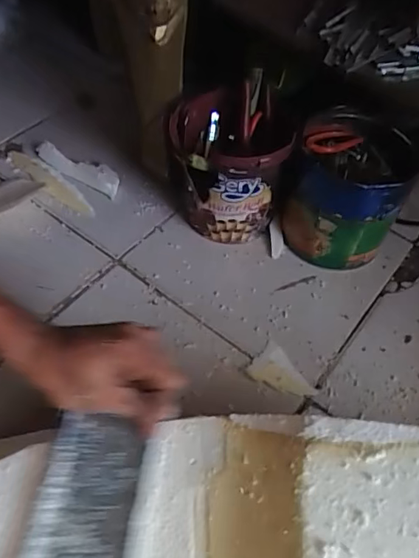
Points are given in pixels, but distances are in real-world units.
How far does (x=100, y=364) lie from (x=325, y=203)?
1.152 feet

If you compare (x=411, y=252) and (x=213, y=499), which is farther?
(x=411, y=252)

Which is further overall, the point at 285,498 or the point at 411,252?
the point at 411,252

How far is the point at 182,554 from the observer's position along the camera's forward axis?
35.2 centimetres

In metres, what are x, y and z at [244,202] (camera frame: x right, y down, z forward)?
(0.044, -0.095, 0.596)

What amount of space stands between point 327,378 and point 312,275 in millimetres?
148

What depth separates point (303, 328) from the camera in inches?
23.47

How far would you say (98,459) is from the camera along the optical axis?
1.285 ft

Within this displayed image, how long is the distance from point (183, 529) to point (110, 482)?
6.7 centimetres

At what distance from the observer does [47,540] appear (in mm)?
356

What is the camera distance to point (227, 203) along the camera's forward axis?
597 millimetres

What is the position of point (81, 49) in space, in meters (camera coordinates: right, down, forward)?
(-0.220, -0.396, 0.843)

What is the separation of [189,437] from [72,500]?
101mm

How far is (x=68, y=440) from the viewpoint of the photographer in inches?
15.67

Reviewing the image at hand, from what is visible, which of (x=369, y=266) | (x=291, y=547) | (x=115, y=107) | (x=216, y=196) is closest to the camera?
(x=291, y=547)

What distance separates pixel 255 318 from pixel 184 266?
0.387 feet

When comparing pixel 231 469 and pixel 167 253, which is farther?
pixel 167 253

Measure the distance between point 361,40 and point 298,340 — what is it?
1.135 ft

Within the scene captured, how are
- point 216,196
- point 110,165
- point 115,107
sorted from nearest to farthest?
point 216,196
point 110,165
point 115,107

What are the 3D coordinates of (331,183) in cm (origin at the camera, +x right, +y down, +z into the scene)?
(14.3, -11.2, 55.8)

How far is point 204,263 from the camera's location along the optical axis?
25.21 inches

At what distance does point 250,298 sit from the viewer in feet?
2.014

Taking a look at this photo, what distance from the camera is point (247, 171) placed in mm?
560
